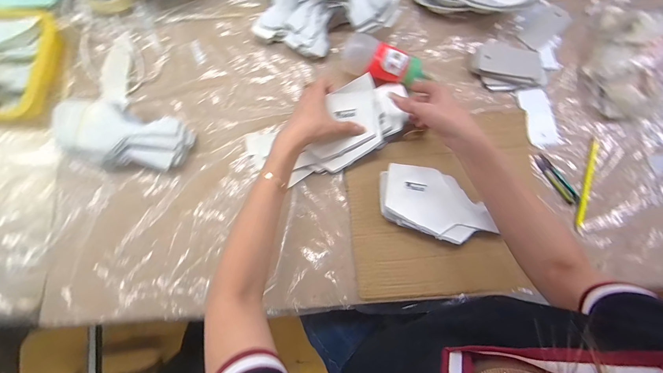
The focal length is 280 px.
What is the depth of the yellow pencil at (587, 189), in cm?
48.1
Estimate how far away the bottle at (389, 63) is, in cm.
48.8
